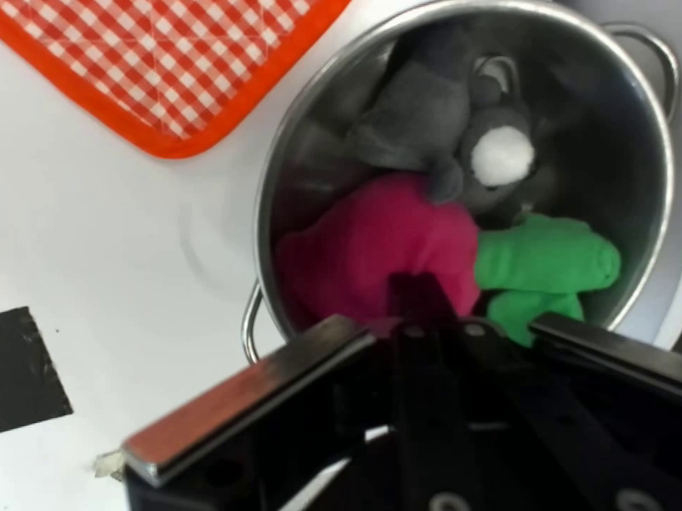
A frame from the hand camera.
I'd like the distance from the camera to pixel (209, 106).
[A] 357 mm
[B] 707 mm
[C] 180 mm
C
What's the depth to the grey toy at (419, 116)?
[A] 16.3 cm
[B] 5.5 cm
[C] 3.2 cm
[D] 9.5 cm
A
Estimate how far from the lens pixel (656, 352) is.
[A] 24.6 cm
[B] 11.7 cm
B
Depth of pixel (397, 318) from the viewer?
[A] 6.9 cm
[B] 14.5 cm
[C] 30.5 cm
B
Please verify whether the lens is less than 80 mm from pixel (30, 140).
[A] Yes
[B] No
B
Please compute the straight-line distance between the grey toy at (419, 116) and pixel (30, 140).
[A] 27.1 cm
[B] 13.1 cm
B
